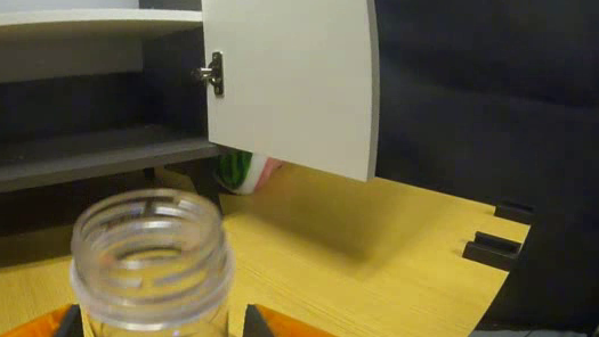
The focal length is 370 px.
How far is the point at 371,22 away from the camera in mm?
286

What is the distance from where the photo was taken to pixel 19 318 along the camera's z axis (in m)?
0.25

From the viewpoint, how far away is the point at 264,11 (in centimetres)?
35.8

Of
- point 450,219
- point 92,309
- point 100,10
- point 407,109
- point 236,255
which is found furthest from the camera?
point 407,109

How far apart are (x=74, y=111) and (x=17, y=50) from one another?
16.2cm

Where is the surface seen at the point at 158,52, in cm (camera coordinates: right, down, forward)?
(-22.4, -22.1, 54.3)

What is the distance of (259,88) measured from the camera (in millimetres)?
391

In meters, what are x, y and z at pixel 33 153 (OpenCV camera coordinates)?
(-0.349, -0.022, 0.391)

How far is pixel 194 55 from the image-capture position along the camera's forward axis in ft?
1.54

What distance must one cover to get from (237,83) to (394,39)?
2.225ft

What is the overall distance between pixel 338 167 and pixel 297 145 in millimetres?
55

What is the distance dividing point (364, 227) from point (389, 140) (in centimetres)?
49.5

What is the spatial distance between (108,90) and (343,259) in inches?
19.72

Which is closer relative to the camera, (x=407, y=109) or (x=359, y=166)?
(x=359, y=166)

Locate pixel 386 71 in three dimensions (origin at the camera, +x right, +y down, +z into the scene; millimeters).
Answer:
(246, -281, 930)

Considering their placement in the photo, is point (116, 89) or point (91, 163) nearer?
point (91, 163)

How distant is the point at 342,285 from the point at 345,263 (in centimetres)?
4.8

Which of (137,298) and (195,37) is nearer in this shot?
(137,298)

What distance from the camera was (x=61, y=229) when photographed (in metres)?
0.43

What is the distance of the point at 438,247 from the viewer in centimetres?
48.0

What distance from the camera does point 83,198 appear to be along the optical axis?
0.54 metres

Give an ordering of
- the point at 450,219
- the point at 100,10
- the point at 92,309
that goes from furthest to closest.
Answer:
the point at 450,219, the point at 100,10, the point at 92,309

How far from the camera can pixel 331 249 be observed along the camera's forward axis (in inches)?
18.35
